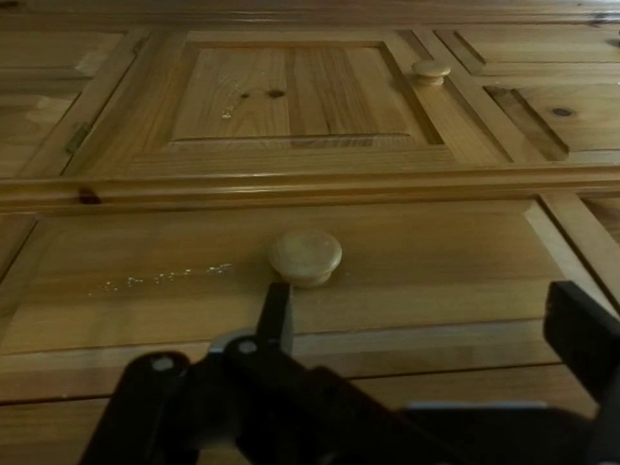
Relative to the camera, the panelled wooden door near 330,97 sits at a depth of 484 millimeters.
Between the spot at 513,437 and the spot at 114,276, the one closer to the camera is the spot at 513,437.
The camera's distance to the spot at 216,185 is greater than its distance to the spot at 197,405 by 257 millimeters.
